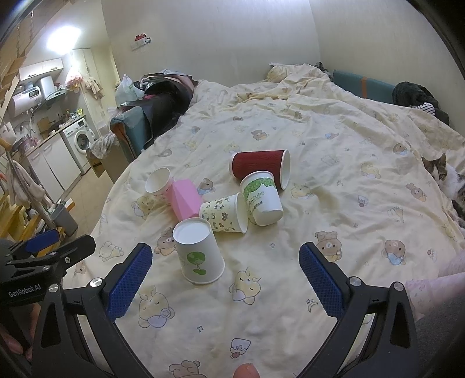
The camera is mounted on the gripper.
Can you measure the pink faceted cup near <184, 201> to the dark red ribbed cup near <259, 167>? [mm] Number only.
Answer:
166
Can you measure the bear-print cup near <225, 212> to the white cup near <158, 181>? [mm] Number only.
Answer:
187
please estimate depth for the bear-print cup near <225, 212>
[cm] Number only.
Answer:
28.3
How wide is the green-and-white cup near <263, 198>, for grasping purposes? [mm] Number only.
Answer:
60
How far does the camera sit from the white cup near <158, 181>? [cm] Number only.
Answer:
38.1
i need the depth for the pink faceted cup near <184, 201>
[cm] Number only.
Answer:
33.0
